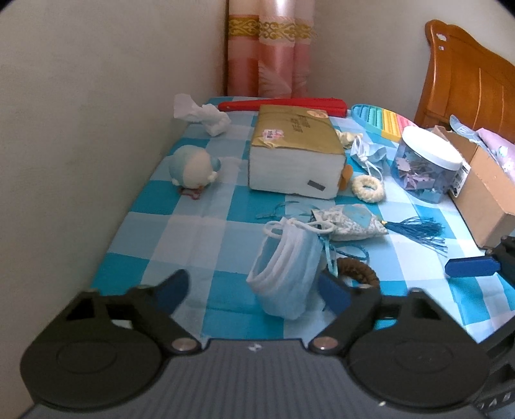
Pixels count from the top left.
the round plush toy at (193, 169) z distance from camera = 0.24 m
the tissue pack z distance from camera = 0.23 m
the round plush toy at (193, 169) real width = 0.05 m
